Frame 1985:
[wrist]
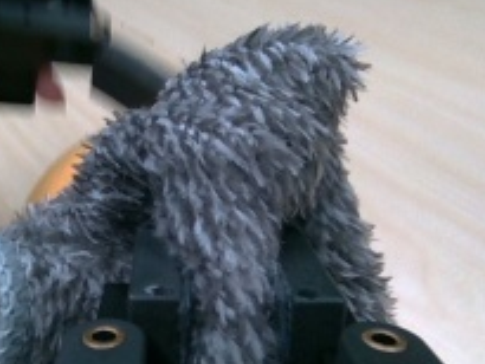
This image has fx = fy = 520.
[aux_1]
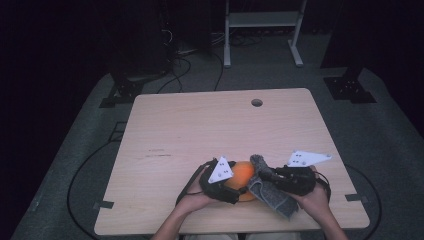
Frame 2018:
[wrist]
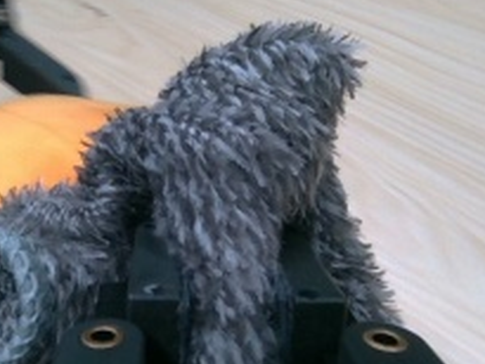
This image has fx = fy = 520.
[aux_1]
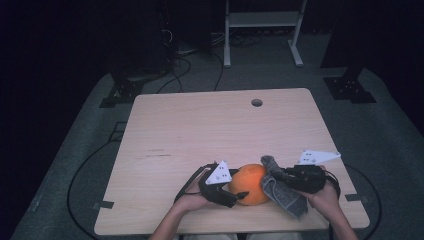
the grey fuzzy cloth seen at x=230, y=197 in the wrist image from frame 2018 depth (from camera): 80 mm
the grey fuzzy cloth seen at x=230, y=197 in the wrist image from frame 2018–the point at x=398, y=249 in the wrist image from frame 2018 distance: 167 mm
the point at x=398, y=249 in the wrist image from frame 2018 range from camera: 231 mm
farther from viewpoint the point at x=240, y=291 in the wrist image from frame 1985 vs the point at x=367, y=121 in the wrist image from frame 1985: the point at x=367, y=121 in the wrist image from frame 1985
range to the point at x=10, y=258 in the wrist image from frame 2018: 83 mm
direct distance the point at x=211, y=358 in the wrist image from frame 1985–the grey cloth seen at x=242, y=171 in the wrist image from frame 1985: 29 mm
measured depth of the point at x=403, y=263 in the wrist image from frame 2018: 226 mm
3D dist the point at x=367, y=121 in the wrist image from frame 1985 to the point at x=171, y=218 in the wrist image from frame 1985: 284 mm
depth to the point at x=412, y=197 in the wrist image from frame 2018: 252 mm
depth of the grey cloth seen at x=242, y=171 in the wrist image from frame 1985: 83 mm
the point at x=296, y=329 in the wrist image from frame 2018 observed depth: 73 mm
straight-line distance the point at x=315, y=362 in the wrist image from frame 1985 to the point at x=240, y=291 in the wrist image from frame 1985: 15 mm
